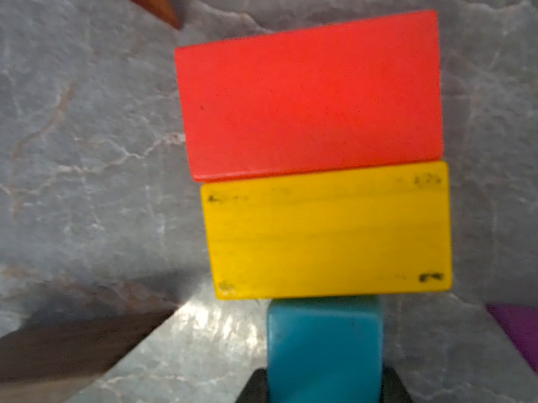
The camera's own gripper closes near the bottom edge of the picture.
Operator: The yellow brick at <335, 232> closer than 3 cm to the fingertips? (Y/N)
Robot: N
